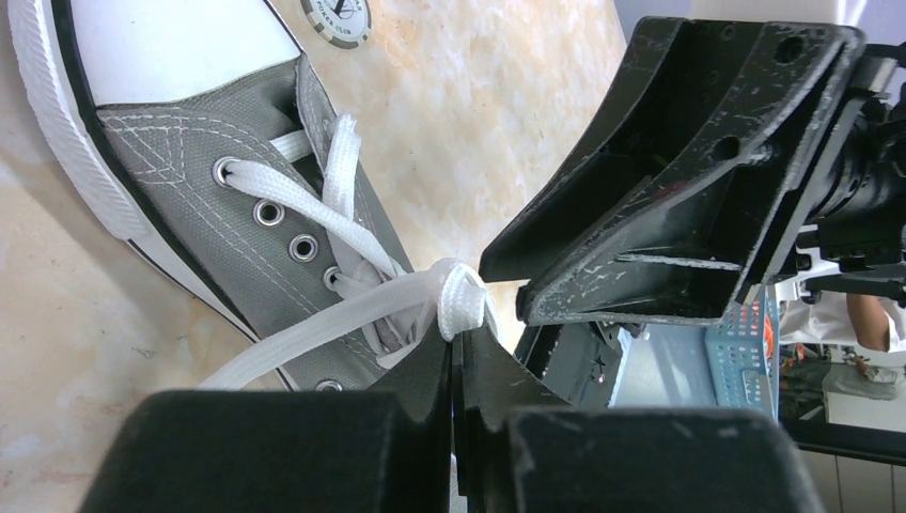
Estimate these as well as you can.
- If a sensor reports each object's distance from the lens in meters, which reading would be higher, the shoe or the round token @ x=338, y=29?
Options: the round token | the shoe
- the round token
- Relative to the shoe, is a rightward gripper move in the camera view a move away from or toward it?
Options: toward | away from
- away from
- Which way should the gripper drift, right or left, to steer clear of the shoe?
Options: left | right
- right
